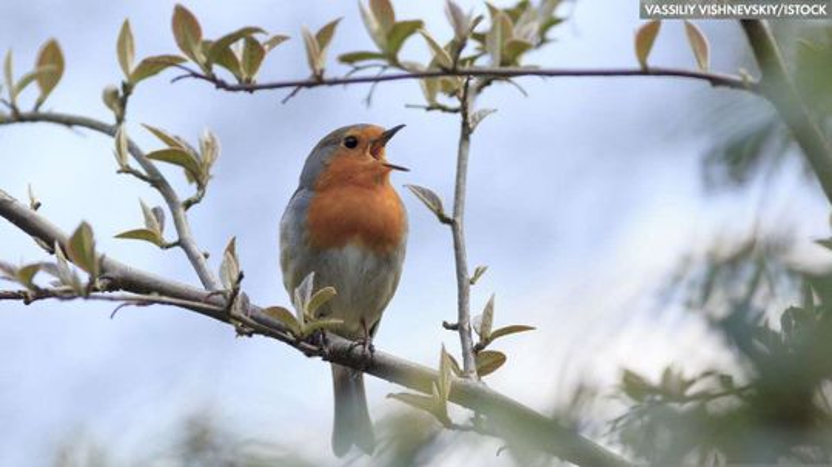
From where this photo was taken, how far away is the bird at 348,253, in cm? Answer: 64.7 cm
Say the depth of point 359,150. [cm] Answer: 71.3 cm
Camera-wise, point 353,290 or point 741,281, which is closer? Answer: point 741,281
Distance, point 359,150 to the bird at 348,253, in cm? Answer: 8.0 cm
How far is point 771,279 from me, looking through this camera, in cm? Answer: 19.9 cm
